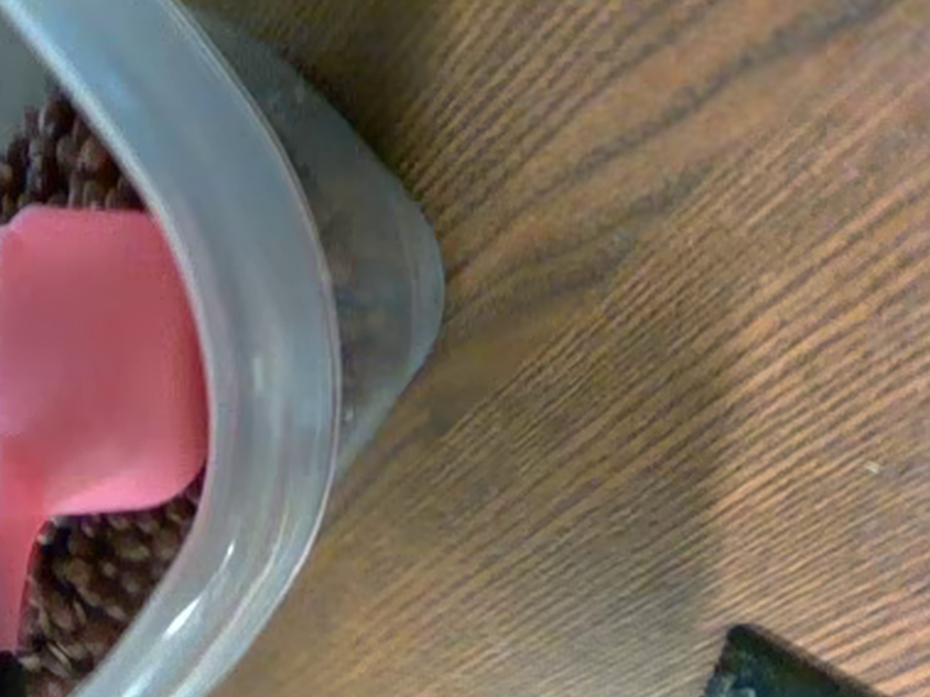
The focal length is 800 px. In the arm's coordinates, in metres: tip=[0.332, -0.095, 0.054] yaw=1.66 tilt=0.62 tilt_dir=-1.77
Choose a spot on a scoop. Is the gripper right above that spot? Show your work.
Scoop: pixel (92, 366)
Going straight down, the gripper lands at: (545, 486)
Error right in the image ≈ -0.047 m
Error up in the image ≈ 0.028 m
Image right, in the arm's axes = (cos(yaw), sin(yaw)) = (cos(1.66), sin(1.66)) = (-0.089, 0.996)
Image up, in the arm's axes = (-sin(yaw), cos(yaw)) = (-0.996, -0.089)
Move = error right × image right + error up × image up = -0.047 × (-0.089, 0.996) + 0.028 × (-0.996, -0.089) = (-0.024, -0.049) m
Goal = tip + move = (0.332, -0.095) + (-0.024, -0.049) = (0.308, -0.144) m
Length of the move = √((-0.024)² + (-0.049)²) = 0.055 m
Lined up (within 0.02 m)? 0.055 ≥ 0.02, so no
